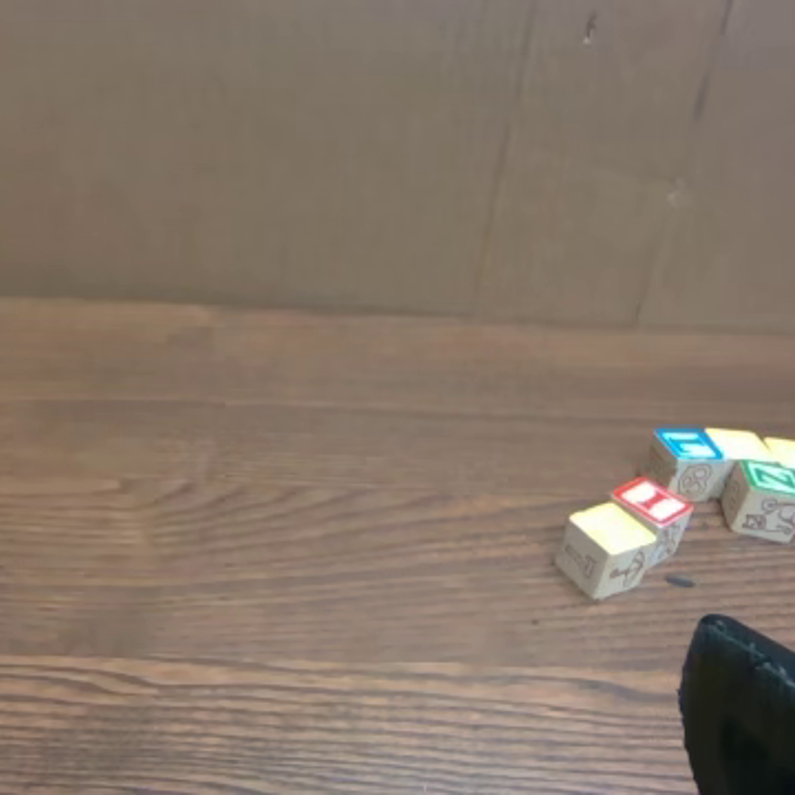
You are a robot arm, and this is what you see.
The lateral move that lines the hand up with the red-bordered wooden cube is 7 in right.
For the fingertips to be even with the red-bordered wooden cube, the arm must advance 9 in.
